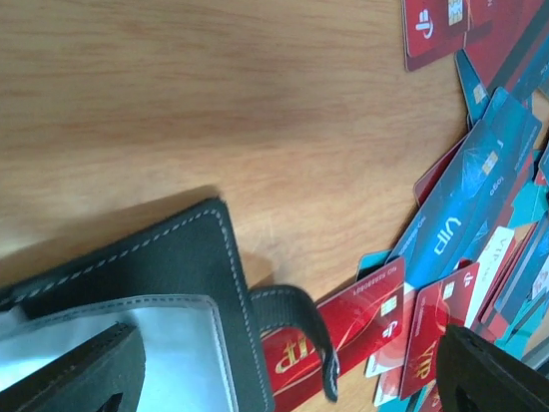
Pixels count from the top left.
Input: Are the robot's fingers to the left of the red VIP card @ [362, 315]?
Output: Yes.
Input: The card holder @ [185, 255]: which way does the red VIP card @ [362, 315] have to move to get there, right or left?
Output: left
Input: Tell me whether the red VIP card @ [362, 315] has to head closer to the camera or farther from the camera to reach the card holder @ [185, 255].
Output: closer
